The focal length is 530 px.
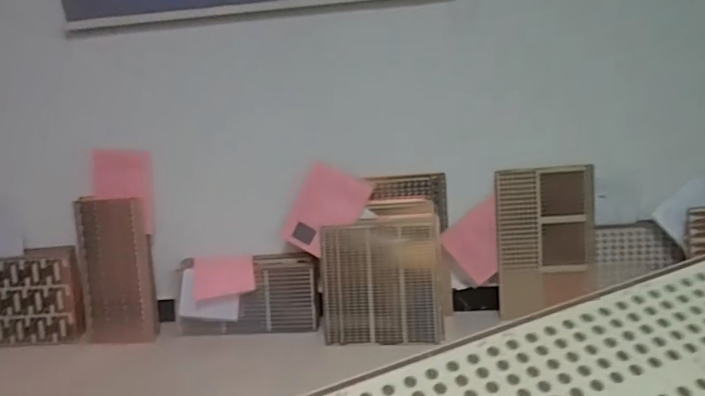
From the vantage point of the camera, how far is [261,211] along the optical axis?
2.06 metres

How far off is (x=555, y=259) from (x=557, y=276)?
54 millimetres

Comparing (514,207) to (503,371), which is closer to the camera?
(503,371)

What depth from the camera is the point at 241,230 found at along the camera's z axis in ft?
6.66

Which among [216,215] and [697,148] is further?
[216,215]

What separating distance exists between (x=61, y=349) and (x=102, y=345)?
154 millimetres

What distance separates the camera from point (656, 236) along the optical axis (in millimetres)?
1606

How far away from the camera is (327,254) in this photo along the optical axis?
1.69 metres

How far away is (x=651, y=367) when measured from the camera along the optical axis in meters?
0.39

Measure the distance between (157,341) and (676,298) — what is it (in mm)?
1680

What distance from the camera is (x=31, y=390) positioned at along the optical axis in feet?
5.95

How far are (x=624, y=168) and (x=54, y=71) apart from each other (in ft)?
6.46

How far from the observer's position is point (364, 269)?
1668 mm

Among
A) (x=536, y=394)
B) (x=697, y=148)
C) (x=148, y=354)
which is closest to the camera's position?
(x=536, y=394)

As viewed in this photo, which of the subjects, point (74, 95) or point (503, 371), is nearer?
point (503, 371)

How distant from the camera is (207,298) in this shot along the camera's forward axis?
1.74m

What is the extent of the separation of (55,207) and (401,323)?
4.432 feet

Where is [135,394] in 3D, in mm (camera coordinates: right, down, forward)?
(-730, 663, 1769)

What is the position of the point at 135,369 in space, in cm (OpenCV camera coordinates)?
(-73.4, 58.0, 177.8)

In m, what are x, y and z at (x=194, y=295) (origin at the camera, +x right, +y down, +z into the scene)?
(-0.523, 0.325, 1.742)

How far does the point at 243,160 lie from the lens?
203.6cm

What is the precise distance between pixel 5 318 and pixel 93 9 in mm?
1090

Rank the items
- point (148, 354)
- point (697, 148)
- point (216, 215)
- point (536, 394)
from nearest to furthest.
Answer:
point (536, 394) < point (697, 148) < point (148, 354) < point (216, 215)
